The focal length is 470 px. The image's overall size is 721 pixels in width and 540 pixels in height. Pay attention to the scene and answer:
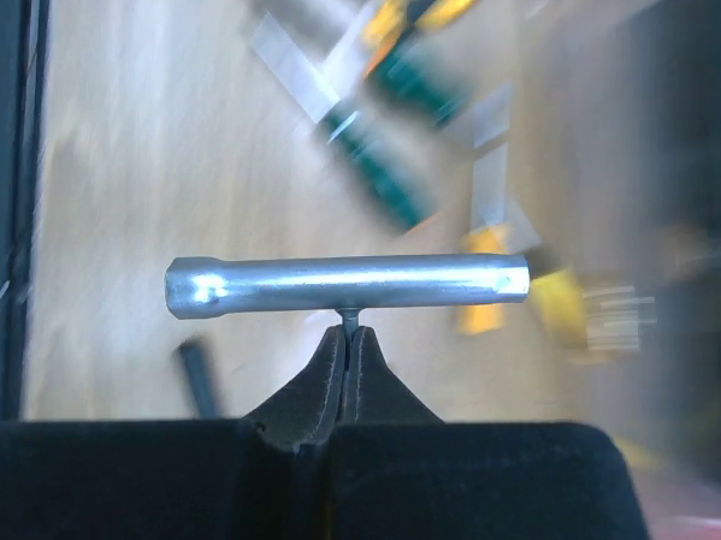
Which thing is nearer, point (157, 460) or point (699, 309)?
point (157, 460)

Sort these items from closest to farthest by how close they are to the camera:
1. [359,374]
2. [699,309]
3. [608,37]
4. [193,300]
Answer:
[359,374], [193,300], [699,309], [608,37]

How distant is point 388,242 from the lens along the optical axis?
1.033 ft

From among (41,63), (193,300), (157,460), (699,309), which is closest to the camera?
(157,460)

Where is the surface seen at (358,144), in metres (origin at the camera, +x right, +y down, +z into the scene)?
(-0.001, -0.078, 0.297)

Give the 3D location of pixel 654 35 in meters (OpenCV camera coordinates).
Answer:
(0.206, -0.165, 0.325)

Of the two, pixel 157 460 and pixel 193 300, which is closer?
pixel 157 460

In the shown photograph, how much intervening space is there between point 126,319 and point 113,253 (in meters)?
0.040

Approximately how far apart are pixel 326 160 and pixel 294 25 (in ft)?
0.274

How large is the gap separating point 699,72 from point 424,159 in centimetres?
18.0

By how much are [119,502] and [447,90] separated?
0.315 meters

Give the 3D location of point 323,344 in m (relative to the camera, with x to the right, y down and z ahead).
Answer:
(-0.010, 0.020, 0.128)

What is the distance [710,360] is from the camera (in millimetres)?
306

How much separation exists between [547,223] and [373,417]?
0.972 ft

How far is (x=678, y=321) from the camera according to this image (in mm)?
330

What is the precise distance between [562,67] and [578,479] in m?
0.362

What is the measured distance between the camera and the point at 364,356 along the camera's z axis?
0.380 feet

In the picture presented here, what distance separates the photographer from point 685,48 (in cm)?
30.0

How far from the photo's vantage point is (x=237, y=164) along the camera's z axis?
0.291 m

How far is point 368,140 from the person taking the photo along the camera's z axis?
306 millimetres

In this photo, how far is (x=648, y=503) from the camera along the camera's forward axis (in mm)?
376

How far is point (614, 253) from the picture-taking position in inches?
13.86
